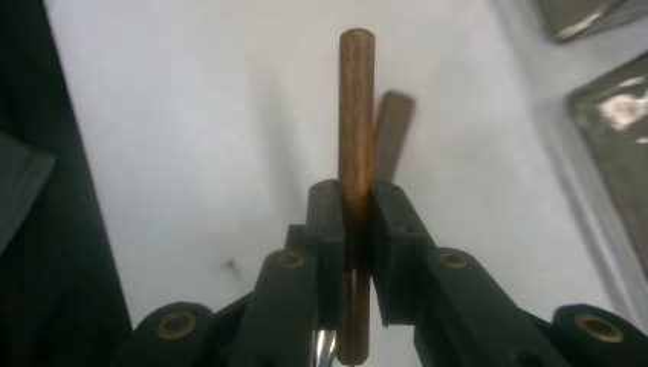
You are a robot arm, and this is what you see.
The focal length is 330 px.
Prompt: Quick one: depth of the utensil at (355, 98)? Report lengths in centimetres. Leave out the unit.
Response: 8.8

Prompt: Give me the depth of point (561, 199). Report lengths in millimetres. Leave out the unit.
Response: 175

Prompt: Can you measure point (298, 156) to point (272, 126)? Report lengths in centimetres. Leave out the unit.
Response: 2.0

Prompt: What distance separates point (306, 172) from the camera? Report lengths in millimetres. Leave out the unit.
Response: 161

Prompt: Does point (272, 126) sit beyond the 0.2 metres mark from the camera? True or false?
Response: False

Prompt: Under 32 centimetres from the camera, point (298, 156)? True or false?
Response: True

